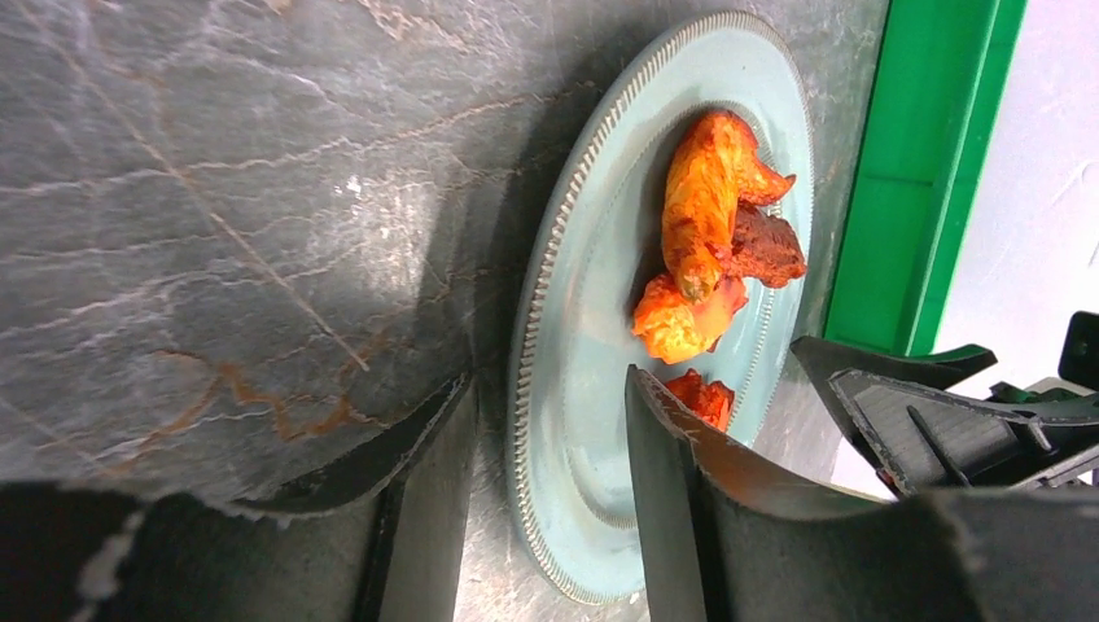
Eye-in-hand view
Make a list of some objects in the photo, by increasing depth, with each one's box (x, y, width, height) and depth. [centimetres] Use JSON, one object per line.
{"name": "light blue oval plate", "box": [508, 12, 306, 592], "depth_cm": 17.2}
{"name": "orange chicken piece", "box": [632, 273, 116, 91], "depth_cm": 18.9}
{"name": "green plastic tray", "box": [824, 0, 202, 355], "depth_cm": 36.5}

